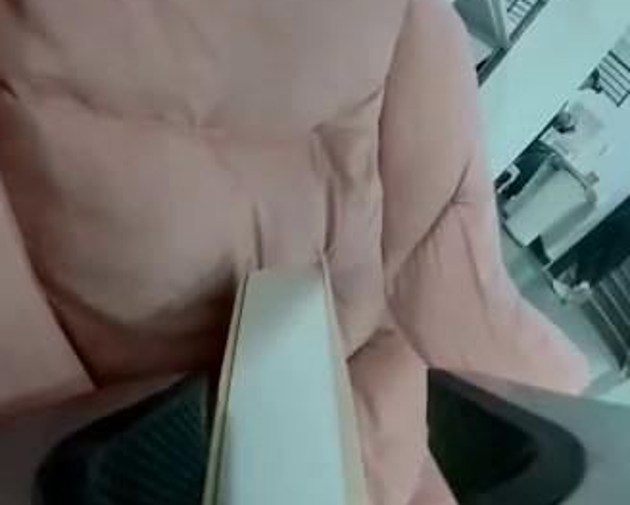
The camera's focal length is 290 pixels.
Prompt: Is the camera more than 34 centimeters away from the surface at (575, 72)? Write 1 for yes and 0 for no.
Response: 1

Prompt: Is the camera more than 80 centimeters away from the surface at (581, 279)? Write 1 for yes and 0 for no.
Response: 1

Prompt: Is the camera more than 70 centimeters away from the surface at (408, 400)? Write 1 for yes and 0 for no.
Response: 0

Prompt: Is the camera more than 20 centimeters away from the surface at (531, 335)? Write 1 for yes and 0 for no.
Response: 1

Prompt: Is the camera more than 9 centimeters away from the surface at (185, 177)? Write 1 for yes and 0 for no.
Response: 1

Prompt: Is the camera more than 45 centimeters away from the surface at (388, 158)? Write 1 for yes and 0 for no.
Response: 0

